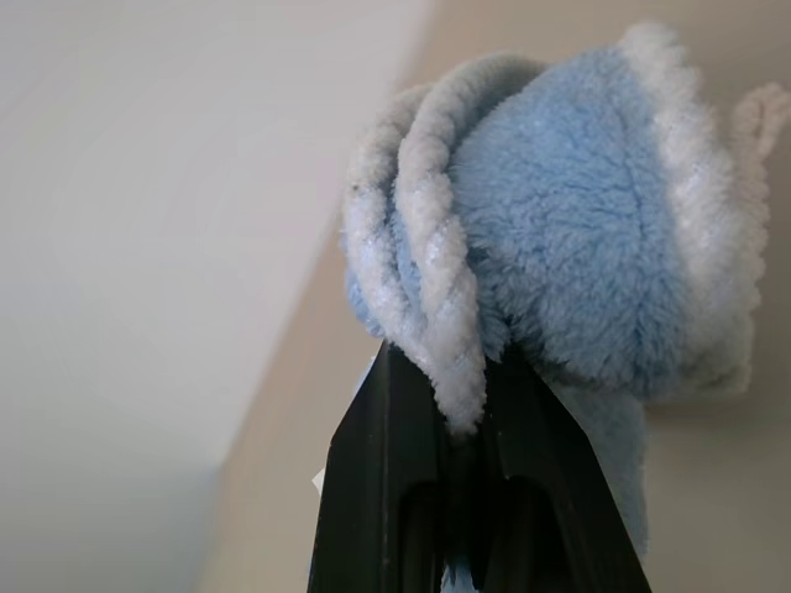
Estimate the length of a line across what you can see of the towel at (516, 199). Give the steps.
Physical span ~ 6.7 cm
Edge pixels: (382, 116), (752, 346)
Span in the image = sqrt((752 - 382)**2 + (346 - 116)**2) = 436 px
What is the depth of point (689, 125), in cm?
6.7
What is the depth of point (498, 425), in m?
0.060
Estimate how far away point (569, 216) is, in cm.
6.9
